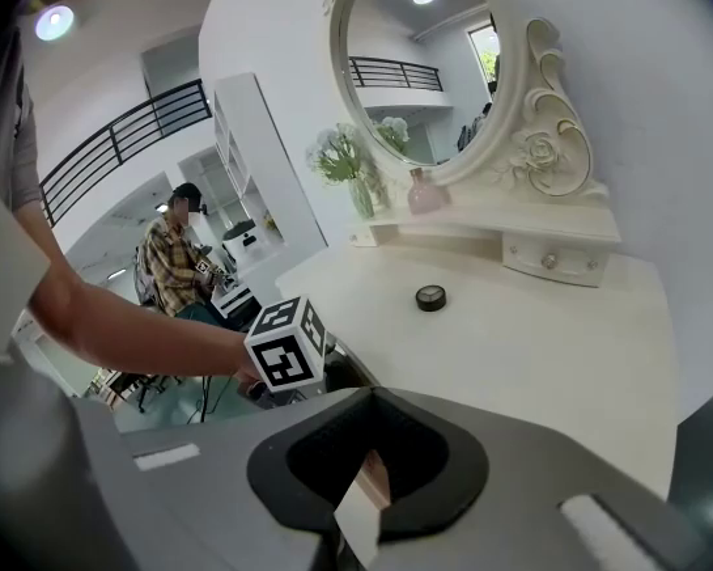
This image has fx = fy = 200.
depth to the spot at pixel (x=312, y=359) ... 0.2 metres
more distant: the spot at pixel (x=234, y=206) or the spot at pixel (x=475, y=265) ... the spot at pixel (x=234, y=206)
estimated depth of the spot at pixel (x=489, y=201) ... 0.4 metres
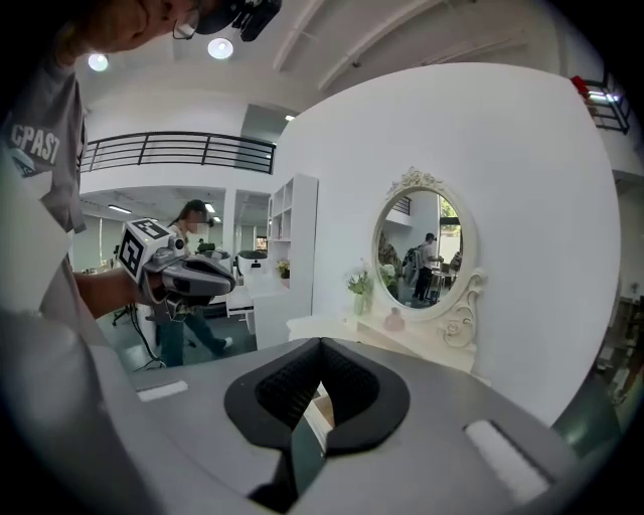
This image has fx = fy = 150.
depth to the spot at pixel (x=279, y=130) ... 3.5 metres
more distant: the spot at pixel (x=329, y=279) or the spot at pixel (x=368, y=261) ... the spot at pixel (x=329, y=279)
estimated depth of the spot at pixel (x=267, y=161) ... 3.3 metres
